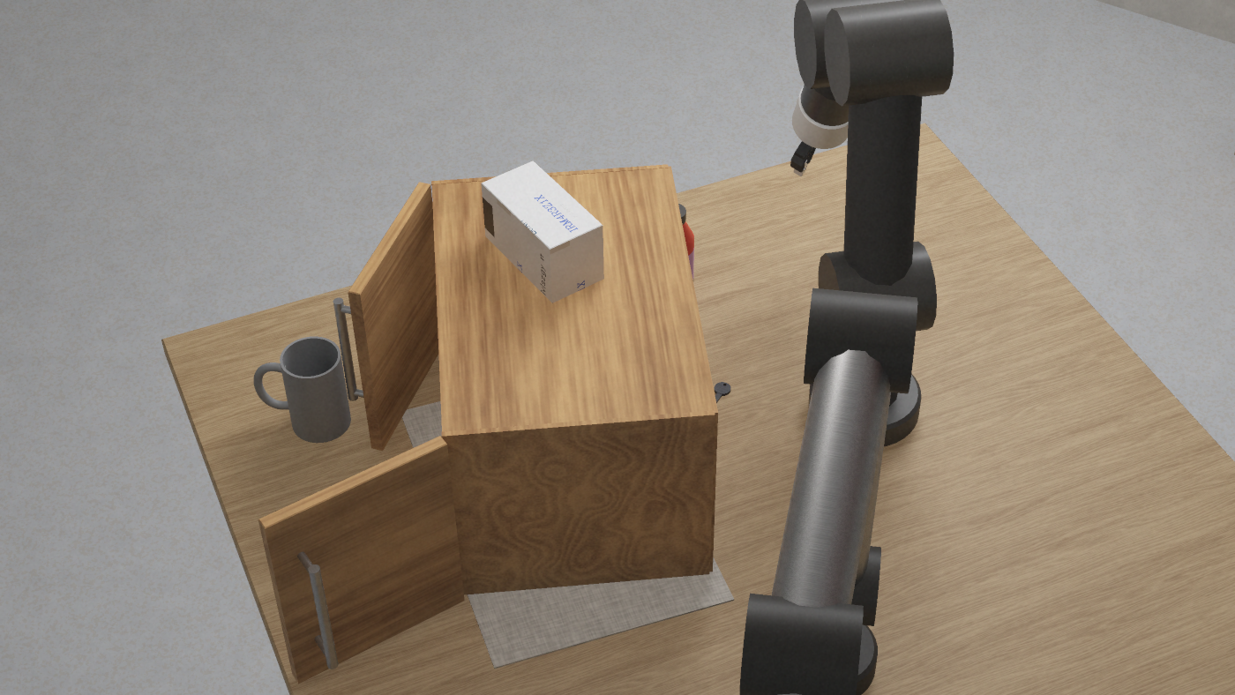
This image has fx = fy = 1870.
Input: Depth reading at the mug near x=310, y=389?
Output: Roughly 2.06 metres.
Input: Depth reading at the spot at x=413, y=379?
Output: Roughly 2.15 metres.
Input: Depth reading at the key near x=722, y=390?
Output: Roughly 2.17 metres.
Input: Depth reading at the spot at x=321, y=287?
Output: Roughly 3.55 metres.
Input: Depth reading at the box near x=543, y=231?
Output: Roughly 1.89 metres.
Input: Depth reading at the spot at x=632, y=385?
Output: Roughly 1.84 metres.
